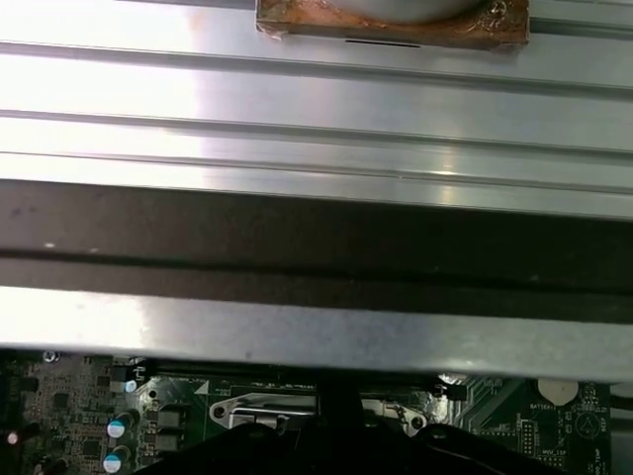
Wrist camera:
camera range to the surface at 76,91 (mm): 221
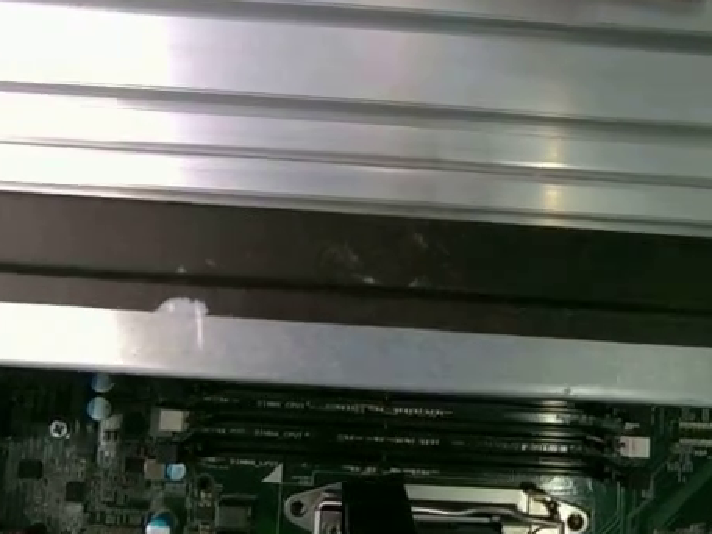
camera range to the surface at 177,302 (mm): 65
